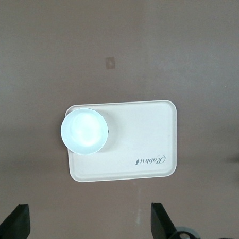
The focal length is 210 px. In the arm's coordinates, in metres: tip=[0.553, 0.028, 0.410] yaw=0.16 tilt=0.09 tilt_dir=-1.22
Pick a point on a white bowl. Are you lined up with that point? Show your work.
White bowl: pixel (85, 130)
Spot straight below the gripper: (97, 127)
Gap right in the image: about -0.034 m
Gap up in the image: about -0.007 m
Image right, in the arm's axes = (cos(yaw), sin(yaw)) = (cos(0.16), sin(0.16)) = (0.987, 0.159)
Image up, in the arm's axes = (-sin(yaw), cos(yaw)) = (-0.159, 0.987)
Move = gap right * image right + gap up * image up = -0.034 * (0.987, 0.159) + (-0.007) * (-0.159, 0.987) = (-0.032, -0.012) m
Target = tip + move = (0.553, 0.028) + (-0.032, -0.012) = (0.521, 0.016) m
Distance to move = sqrt((-0.032)^2 + (-0.012)^2) = 0.034 m
Lined up (within 0.02 m)? 0.034 >= 0.02, so no
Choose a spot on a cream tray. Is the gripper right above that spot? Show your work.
Cream tray: pixel (145, 132)
Spot straight below the gripper: (97, 127)
Gap right in the image: about 0.132 m
Gap up in the image: about -0.019 m
Image right, in the arm's axes = (cos(yaw), sin(yaw)) = (cos(0.16), sin(0.16)) = (0.987, 0.159)
Image up, in the arm's axes = (-sin(yaw), cos(yaw)) = (-0.159, 0.987)
Move = gap right * image right + gap up * image up = 0.132 * (0.987, 0.159) + (-0.019) * (-0.159, 0.987) = (0.133, 0.002) m
Target = tip + move = (0.553, 0.028) + (0.133, 0.002) = (0.686, 0.030) m
Distance to move = sqrt(0.133^2 + 0.002^2) = 0.133 m
Lined up (within 0.02 m)? 0.133 >= 0.02, so no
